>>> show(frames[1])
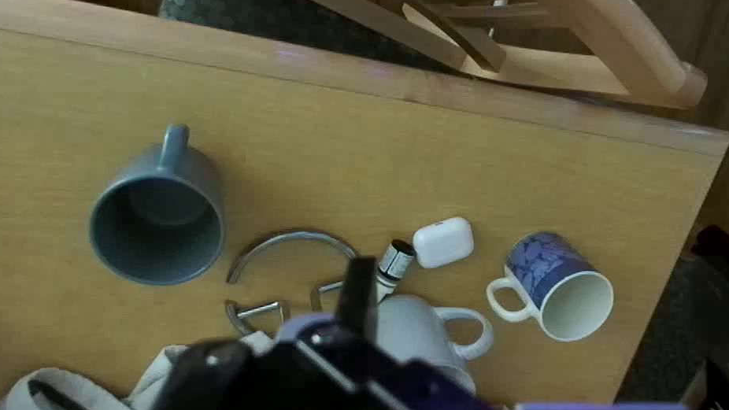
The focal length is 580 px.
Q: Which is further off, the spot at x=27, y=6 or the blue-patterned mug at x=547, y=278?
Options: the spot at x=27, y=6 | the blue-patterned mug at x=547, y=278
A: the blue-patterned mug at x=547, y=278
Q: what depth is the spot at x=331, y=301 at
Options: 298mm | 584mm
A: 584mm
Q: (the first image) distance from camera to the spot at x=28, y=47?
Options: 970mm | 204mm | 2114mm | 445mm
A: 445mm
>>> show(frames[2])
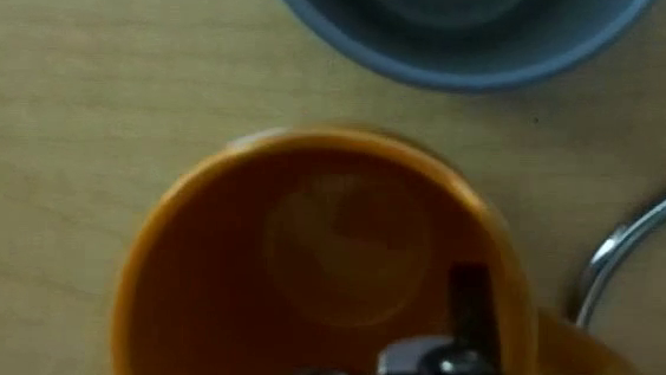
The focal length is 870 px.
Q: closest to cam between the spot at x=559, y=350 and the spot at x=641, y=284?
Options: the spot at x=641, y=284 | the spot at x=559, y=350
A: the spot at x=559, y=350
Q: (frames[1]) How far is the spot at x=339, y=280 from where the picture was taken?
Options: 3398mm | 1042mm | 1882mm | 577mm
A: 577mm
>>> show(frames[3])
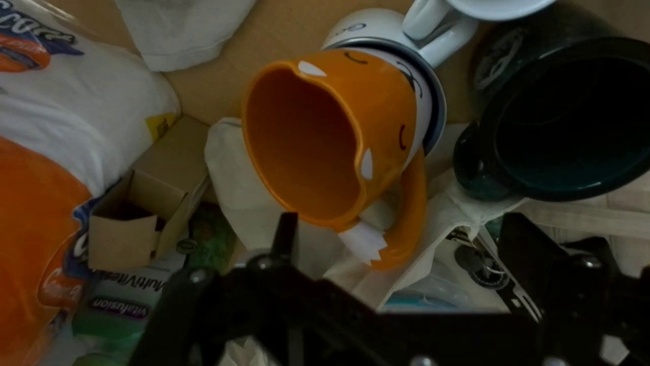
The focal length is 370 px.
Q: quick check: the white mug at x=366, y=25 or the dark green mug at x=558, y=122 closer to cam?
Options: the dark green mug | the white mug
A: the white mug
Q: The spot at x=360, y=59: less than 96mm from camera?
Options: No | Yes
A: No
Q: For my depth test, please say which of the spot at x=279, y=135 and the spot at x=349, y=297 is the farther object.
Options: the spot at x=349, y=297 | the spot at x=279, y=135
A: the spot at x=279, y=135
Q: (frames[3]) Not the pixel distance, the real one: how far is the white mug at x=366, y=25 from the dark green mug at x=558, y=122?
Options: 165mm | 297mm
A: 165mm
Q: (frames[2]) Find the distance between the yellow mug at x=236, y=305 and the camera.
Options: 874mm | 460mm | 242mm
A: 242mm
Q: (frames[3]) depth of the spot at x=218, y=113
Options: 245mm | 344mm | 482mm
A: 344mm
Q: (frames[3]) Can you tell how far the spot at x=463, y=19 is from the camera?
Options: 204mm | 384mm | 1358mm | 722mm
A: 204mm
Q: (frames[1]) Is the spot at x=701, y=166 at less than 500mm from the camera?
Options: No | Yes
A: No
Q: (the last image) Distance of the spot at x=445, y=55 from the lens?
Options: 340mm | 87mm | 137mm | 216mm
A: 216mm
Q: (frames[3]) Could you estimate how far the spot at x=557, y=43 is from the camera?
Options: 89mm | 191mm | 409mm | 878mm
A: 191mm
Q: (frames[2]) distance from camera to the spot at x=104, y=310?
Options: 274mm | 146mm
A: 274mm
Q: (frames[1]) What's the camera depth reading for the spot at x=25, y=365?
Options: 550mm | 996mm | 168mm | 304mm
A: 550mm
